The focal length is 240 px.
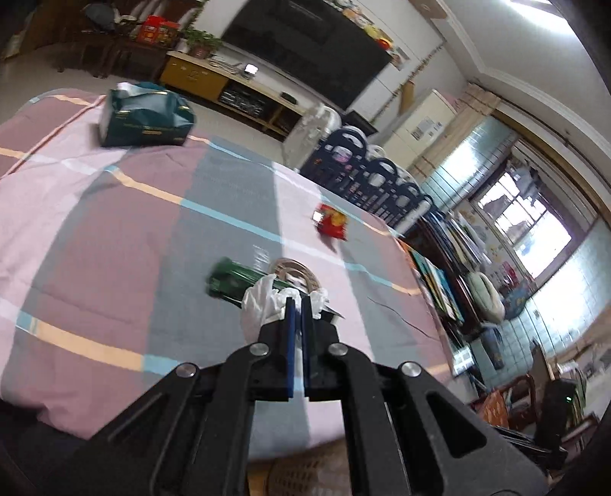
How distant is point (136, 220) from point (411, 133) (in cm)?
296.1

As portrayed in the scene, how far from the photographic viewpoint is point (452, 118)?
6.856ft

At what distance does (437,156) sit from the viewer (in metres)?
2.52

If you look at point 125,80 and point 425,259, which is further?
point 125,80

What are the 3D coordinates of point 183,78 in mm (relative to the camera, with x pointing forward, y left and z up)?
(1544, 1012, 1514)

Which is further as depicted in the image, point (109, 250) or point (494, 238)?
point (494, 238)

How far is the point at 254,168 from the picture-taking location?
45.6 centimetres

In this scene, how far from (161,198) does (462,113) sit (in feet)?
11.59

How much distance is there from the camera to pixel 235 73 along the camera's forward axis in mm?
1718

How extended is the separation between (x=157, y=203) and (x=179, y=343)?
0.573 ft

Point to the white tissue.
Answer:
(262, 305)

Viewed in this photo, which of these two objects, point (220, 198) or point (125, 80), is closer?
point (220, 198)

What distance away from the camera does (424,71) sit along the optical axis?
2.07 m

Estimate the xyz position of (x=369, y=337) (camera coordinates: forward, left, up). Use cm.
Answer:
(32.4, -11.2, -14.0)

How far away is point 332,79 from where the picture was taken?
2154 mm

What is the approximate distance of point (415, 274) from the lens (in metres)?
0.57

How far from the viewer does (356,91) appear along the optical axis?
228.0cm

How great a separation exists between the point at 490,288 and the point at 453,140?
2.67m
